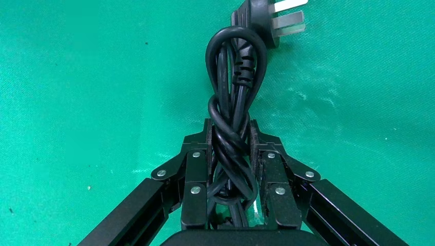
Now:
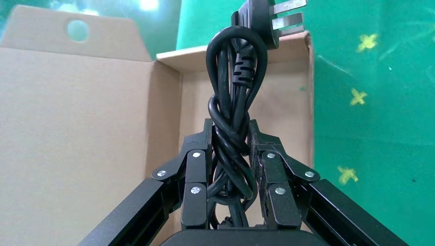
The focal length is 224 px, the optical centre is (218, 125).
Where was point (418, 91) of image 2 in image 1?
out of view
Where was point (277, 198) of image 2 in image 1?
on the gripper
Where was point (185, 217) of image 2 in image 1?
on the gripper
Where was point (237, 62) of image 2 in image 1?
moved
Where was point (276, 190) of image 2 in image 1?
on the gripper
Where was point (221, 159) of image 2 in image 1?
moved
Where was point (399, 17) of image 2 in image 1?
out of view
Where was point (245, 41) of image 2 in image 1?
moved
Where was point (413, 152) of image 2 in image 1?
out of view
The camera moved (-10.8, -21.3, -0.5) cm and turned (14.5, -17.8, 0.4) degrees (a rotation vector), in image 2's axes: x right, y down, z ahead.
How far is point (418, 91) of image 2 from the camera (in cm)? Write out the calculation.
Match in image 1: out of view, so can't triangulate
Depth by eye: about 18.9 cm
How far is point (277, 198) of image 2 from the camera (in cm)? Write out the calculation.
Match in image 1: it moves with the camera, so can't triangulate
Depth by eye: about 8.9 cm
